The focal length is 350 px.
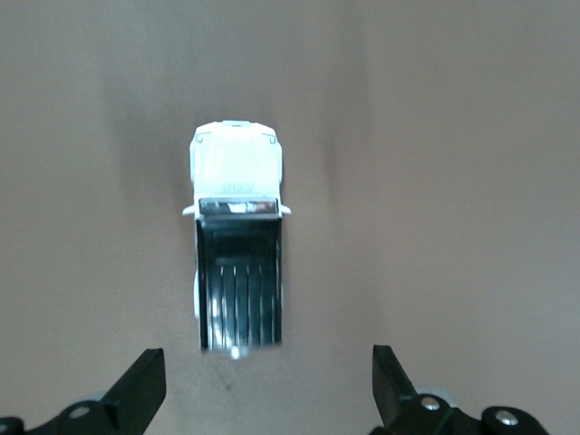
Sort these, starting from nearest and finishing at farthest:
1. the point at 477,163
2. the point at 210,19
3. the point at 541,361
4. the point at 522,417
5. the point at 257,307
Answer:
1. the point at 522,417
2. the point at 257,307
3. the point at 210,19
4. the point at 477,163
5. the point at 541,361

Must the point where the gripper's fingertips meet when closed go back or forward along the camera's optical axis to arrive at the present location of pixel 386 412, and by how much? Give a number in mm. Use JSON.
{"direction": "back", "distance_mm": 39}

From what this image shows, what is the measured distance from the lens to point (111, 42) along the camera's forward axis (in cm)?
20.0

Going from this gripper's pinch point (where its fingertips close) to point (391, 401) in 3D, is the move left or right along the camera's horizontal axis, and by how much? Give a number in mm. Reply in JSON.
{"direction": "right", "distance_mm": 44}

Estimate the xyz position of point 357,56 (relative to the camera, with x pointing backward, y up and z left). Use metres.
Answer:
(-0.227, 0.107, -0.042)

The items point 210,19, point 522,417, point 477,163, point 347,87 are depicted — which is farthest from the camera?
point 477,163

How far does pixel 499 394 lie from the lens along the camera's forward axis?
0.286 m

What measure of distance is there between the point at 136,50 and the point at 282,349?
0.212m

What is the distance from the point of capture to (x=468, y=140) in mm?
250

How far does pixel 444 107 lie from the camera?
24.3 cm

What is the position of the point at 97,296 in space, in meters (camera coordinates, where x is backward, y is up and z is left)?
(-0.218, -0.047, 0.122)

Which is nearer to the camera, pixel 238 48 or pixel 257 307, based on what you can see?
pixel 257 307

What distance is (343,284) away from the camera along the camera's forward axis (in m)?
0.247

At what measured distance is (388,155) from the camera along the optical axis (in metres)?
0.240

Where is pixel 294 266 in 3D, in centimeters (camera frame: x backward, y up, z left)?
(-23.9, -3.1, -0.1)

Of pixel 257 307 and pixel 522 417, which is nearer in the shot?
pixel 522 417

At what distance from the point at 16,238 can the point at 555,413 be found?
429mm

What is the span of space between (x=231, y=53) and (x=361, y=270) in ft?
0.542

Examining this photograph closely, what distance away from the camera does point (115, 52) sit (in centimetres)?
20.1

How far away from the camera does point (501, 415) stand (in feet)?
0.314

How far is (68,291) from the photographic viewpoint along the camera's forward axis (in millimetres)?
215

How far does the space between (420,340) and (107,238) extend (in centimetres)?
23.1

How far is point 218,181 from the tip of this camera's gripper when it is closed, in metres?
0.086

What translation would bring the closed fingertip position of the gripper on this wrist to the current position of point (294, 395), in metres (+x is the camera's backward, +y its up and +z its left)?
(-0.088, -0.064, -0.011)

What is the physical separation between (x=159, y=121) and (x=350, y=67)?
0.126 meters

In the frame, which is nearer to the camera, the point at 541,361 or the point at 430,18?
the point at 430,18

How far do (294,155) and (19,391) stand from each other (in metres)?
0.227
